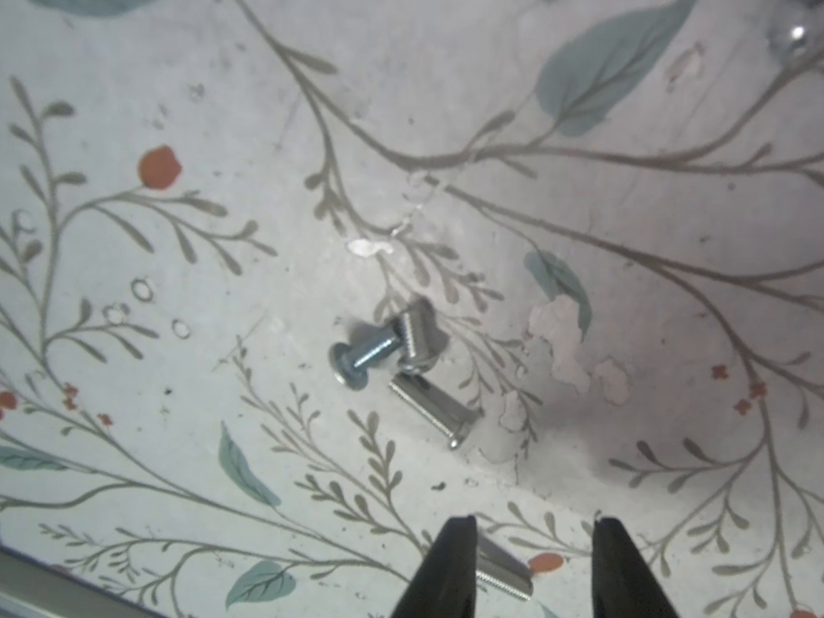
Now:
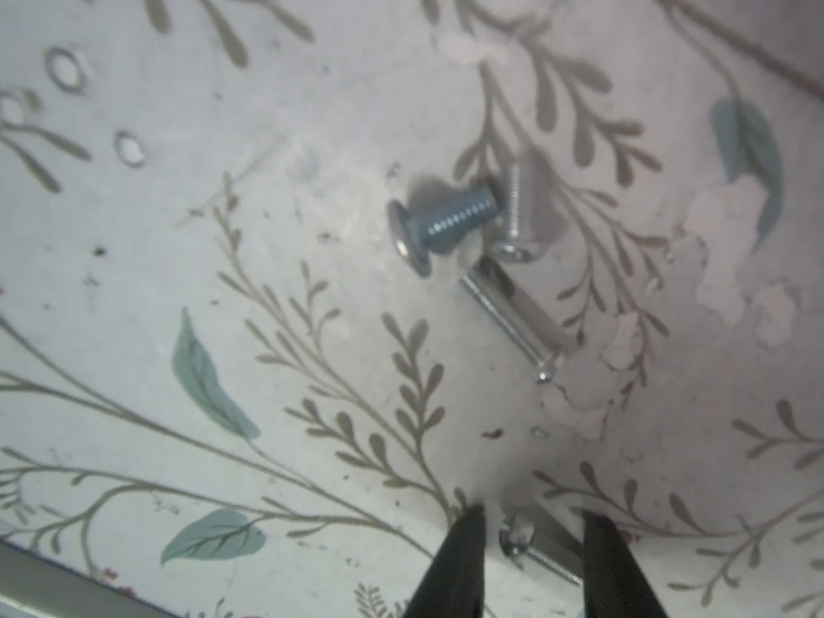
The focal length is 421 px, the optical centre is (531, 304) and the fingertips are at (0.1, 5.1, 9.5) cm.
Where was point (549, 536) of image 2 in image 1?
[498, 563]
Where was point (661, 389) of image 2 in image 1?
[549, 442]
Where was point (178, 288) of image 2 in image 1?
[217, 409]
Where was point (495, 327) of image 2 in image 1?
[422, 411]
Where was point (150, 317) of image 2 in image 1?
[201, 429]
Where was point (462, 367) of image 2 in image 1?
[407, 441]
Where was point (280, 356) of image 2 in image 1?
[286, 446]
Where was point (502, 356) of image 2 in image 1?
[431, 431]
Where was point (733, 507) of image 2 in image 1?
[633, 527]
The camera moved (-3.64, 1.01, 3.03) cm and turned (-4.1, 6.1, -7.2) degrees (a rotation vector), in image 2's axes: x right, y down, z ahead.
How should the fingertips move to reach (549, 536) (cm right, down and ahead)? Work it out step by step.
In image 1: (498, 563)
Lens distortion: small
With the camera's turn undone = (498, 563) rotated by (4.1, -6.1, 7.2) degrees = (425, 519)
Parallax in x = 425 − 549 = -124 px
Pixels from centre = 425 − 531 = -106 px
Depth = (focal length × move right − pixels from centre × move ahead) / parallax = (421 × (-3.64) − (-106) × 3.03) / (-124) = (-1532.44 − (-321.18)) / (-124) = -1211.26 / (-124) = 9.8 cm
Right of the camera ≈ 0.4 cm
Down from the camera ≈ 5.0 cm
Offset = (right, down, depth) − fingertips = (0.4, 5.0, 9.8) − (0.1, 5.1, 9.5) = (0.3, -0.1, 0.3) cm
Would closing now pinch that exact spot? yes
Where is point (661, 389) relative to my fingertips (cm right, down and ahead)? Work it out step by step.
In image 1: (549, 442)
Lens distortion: small
With the camera's turn undone = (549, 442) rotated by (4.1, -6.1, 7.2) degrees = (489, 408)
Parallax in x = 489 − 661 = -172 px
Pixels from centre = 489 − 531 = -42 px
Depth = (focal length × move right − pixels from centre × move ahead) / parallax = (421 × (-3.64) − (-42) × 3.03) / (-172) = (-1532.44 − (-127.26)) / (-172) = -1405.18 / (-172) = 8.2 cm
Right of the camera = (x − centre x) × depth / focal length = (661 − 531) × 8.2 / 421 = 2.5 cm
Down from the camera = (y − centre y) × depth / focal length = (389 − 304) × 8.2 / 421 = 1.7 cm
Offset = (right, down, depth) − fingertips = (2.5, 1.7, 8.2) − (0.1, 5.1, 9.5) = (2.4, -3.4, -1.3) cm
Would closing now pinch that exact spot? no
